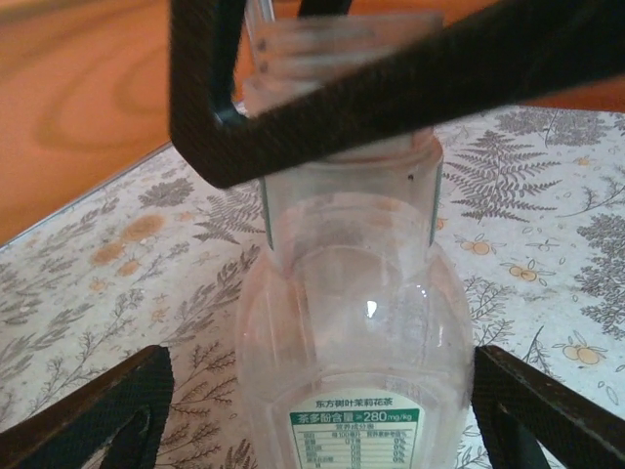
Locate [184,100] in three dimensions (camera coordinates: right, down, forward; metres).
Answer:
(-0.021, -0.022, 0.062)

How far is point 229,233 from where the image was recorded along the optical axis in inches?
13.30

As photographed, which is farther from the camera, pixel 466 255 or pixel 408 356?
pixel 466 255

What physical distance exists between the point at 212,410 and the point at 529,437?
0.176 meters

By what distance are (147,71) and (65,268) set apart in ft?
0.998

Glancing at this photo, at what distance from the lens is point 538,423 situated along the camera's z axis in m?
0.067

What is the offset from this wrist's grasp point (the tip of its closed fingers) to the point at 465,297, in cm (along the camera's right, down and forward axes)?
(9.6, 0.8, 14.8)

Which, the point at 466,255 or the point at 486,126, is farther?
the point at 486,126

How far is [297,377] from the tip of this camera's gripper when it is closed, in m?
0.008

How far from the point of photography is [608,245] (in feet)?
0.852

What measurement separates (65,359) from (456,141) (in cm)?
39.7

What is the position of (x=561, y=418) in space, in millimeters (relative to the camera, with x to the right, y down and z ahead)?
(40, 30, 60)

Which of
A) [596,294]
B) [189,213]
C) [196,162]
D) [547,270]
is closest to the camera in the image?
[196,162]

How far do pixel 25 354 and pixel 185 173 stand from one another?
241 mm

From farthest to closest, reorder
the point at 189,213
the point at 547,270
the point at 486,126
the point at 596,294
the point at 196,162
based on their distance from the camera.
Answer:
the point at 486,126 > the point at 189,213 > the point at 547,270 > the point at 596,294 > the point at 196,162

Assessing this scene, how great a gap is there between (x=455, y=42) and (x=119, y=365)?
8.3 centimetres

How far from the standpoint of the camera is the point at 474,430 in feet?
0.600

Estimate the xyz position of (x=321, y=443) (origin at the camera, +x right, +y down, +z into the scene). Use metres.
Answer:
(0.002, 0.053, 0.096)

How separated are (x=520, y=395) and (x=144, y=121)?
1.836 feet

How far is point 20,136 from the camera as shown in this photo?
1.341 ft

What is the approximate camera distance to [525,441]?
79 mm

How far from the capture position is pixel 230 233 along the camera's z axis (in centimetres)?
33.7

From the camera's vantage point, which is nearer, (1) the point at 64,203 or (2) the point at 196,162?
(2) the point at 196,162

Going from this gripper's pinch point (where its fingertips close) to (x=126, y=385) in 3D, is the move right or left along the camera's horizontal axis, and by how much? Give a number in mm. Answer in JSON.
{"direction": "left", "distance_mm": 39}

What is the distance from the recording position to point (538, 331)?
218 millimetres

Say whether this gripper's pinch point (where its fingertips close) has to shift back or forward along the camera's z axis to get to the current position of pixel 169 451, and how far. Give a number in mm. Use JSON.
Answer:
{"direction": "forward", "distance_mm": 101}

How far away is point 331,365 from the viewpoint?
0.288 feet
